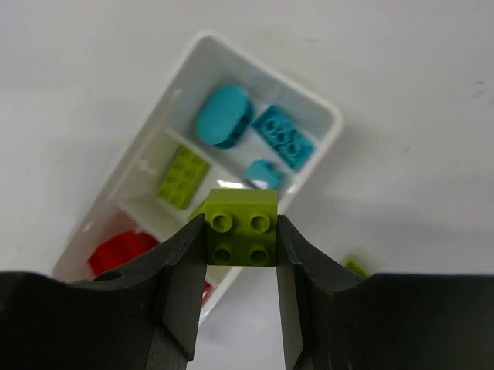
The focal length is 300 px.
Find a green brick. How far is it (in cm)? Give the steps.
Location: (241, 216)
Edge pixels: (240, 189), (240, 265)
Size in pixels = 265 - 189 = 76 px
Physical size ≈ 3.5 cm
Distance = focal length × physical size / size in pixels = 300 × 3.5 / 76 = 13.8 cm
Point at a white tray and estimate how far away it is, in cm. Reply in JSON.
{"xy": [127, 204], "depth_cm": 29.2}
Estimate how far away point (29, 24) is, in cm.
39.9
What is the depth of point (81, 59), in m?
0.379
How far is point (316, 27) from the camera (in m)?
0.317
